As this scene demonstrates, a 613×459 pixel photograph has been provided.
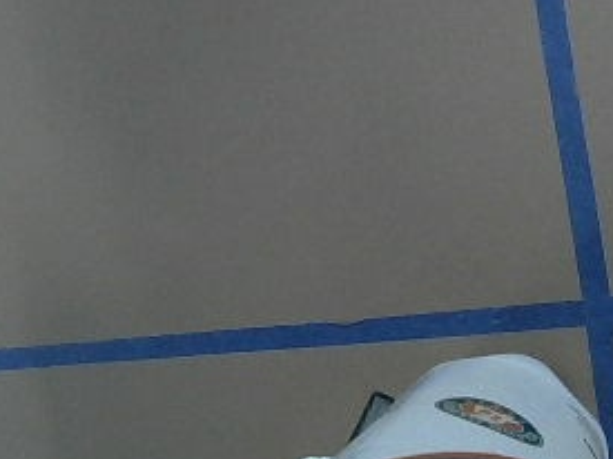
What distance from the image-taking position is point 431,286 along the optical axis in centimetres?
41.5

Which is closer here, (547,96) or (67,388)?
(547,96)

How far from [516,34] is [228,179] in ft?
0.424

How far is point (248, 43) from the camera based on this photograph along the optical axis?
1.411 ft

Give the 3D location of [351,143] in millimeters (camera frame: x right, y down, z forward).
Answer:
(18, -35, 421)

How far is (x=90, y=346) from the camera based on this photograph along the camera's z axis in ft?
1.497

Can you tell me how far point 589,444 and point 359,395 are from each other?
0.130 m

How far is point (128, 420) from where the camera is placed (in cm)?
45.3

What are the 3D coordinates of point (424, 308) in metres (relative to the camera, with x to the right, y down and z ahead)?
(0.046, 0.031, 0.416)

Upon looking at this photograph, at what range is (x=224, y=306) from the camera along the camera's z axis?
1.437 feet

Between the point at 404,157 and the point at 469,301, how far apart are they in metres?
0.062

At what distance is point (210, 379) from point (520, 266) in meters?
0.138

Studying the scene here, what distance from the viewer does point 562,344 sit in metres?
0.402

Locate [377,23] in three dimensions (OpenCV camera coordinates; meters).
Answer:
(0.028, -0.083, 0.415)

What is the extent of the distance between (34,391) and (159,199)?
0.109 metres

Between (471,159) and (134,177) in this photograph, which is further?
(134,177)

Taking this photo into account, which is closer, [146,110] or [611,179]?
[611,179]

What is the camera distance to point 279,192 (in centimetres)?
43.0

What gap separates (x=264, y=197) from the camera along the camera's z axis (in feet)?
1.415

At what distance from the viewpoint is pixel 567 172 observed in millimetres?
399

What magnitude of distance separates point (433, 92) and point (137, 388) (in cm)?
18.0
